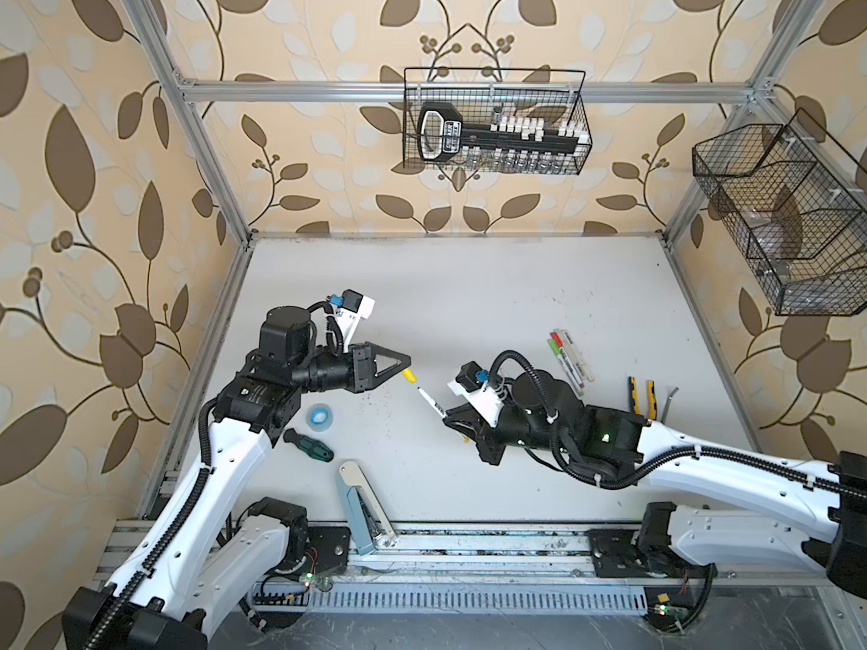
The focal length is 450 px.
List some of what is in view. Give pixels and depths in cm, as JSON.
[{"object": "blue tape roll", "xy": [319, 416], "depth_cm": 91.1}, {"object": "blue white stapler", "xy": [373, 529], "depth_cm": 75.1}, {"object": "green black screwdriver", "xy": [317, 449], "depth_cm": 84.7}]
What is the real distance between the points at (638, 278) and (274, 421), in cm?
96.6
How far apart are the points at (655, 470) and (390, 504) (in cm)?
48.4
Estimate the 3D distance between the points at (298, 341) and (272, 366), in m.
0.04
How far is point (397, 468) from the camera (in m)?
0.86
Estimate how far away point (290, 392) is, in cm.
56.2
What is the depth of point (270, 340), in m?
0.56
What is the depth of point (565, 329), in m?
1.04
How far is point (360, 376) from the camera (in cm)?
61.6
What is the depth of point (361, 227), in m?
1.27
